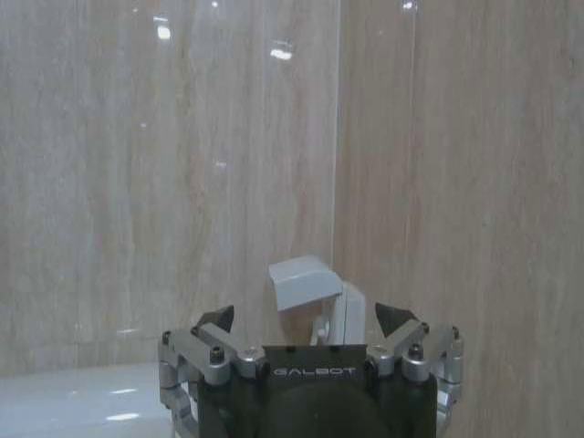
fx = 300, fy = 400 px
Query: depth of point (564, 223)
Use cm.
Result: 22.1 cm.
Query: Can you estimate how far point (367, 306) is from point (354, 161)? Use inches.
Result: 7.9 in.
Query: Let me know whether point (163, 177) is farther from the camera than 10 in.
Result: Yes.
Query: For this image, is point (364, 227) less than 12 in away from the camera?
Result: No.
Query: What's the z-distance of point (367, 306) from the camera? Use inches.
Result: 18.9 in.
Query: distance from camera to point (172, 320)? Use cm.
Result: 48.2 cm.
